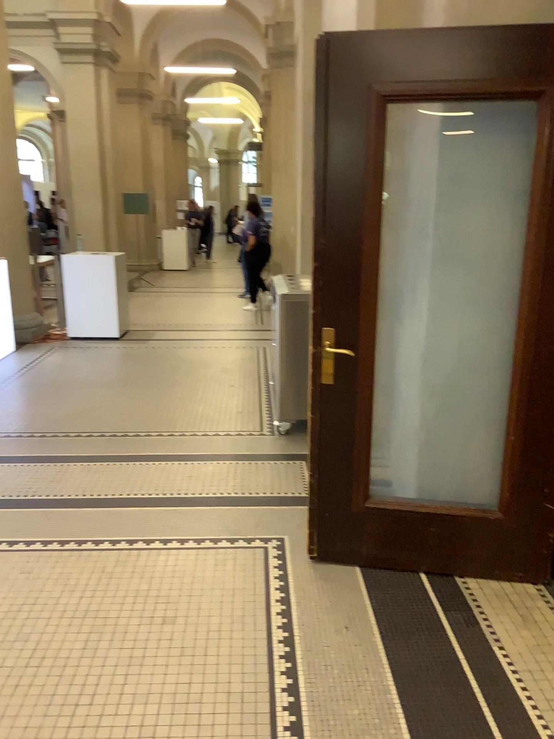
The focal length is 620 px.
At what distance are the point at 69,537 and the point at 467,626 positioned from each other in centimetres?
185

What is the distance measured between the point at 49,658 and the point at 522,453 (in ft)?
6.43

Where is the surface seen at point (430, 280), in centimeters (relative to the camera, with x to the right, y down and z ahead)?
(65, -37, 262)

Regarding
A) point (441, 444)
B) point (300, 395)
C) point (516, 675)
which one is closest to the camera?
point (516, 675)

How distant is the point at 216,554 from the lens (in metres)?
2.84

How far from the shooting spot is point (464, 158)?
8.11ft

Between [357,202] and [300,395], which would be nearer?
[357,202]

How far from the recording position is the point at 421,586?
2.60 meters

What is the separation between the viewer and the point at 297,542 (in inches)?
116

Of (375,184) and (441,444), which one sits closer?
(375,184)

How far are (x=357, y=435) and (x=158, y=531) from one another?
116cm

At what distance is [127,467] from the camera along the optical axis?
376cm

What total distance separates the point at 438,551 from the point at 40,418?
3.14 m

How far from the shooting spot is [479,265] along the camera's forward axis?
257cm

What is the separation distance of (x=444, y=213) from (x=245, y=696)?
1.96m

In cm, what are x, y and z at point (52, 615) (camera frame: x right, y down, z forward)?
(-88, 97, 241)

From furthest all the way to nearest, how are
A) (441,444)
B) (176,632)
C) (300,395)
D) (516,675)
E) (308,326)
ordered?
(300,395) > (441,444) > (308,326) > (176,632) > (516,675)

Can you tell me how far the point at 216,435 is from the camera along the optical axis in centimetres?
427

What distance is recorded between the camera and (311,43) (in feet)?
7.58

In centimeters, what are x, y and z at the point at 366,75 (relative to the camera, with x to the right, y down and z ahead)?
(32, -107, 226)

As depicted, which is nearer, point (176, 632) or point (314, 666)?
point (314, 666)

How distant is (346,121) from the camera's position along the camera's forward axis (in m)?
2.31

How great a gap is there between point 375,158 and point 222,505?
6.37ft
